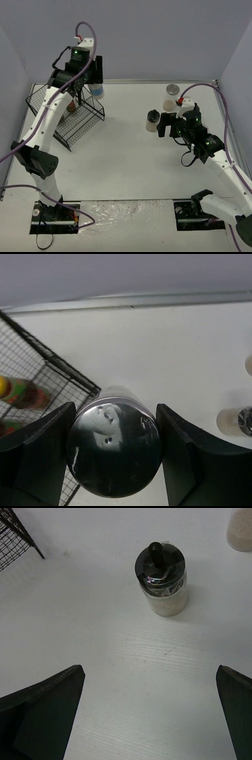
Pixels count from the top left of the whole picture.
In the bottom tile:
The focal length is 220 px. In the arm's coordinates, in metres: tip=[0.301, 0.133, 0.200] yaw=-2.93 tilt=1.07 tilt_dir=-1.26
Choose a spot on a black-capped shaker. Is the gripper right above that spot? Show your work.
Black-capped shaker: pixel (161, 579)
Going straight down, the gripper lands at: (173, 678)
Offset right in the image ≈ -0.002 m
Offset up in the image ≈ 0.111 m
Image right, in the arm's axes = (cos(yaw), sin(yaw)) = (cos(-2.93), sin(-2.93)) = (-0.978, -0.210)
Image up, in the arm's axes = (-sin(yaw), cos(yaw)) = (0.210, -0.978)
Move = offset right × image right + offset up × image up = -0.002 × (-0.978, -0.210) + 0.111 × (0.210, -0.978) = (0.025, -0.108) m
Target = tip + move = (0.301, 0.133) + (0.025, -0.108) = (0.326, 0.025) m
Length of the move = √(0.025² + (-0.108)²) = 0.111 m
Lined up (within 0.02 m)? 0.111 ≥ 0.02, so no
